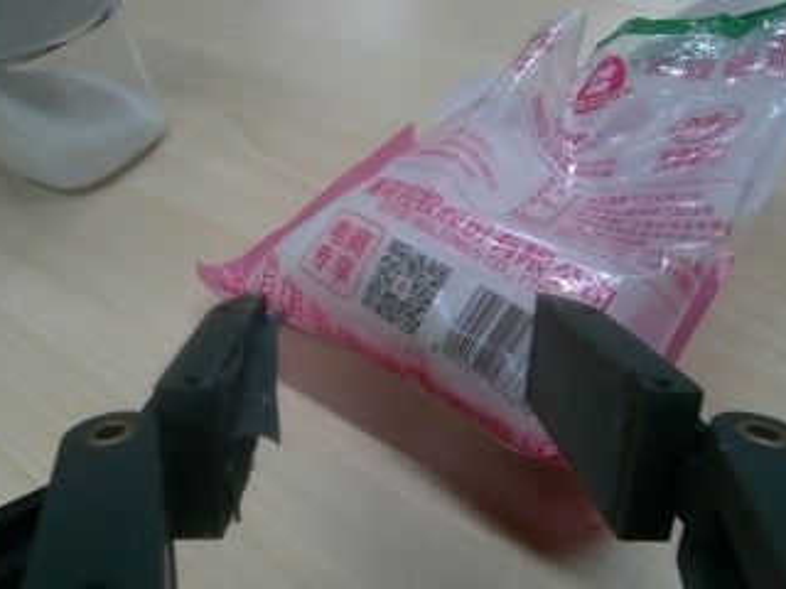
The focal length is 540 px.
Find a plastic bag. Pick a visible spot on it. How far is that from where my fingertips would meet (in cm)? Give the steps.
Where the fingertips would meet: pixel (392, 325), depth ≈ 11.2 cm
Plastic bag: pixel (580, 190), depth ≈ 16.9 cm
Ahead = object depth - fingertip depth = 16.9 - 11.2 = 5.7 cm
Right of the fingertips ≈ 6.4 cm
Down from the fingertips ≈ -4.0 cm
Distance = sqrt(ahead^2 + right^2 + down^2) = sqrt(5.7^2 + 6.4^2 + (-4.0)^2) = 9.5 cm
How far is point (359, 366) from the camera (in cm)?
18.5
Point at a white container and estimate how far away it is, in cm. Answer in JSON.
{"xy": [38, 65], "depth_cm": 21.3}
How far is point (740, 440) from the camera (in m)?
0.062
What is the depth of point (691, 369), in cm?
17.5
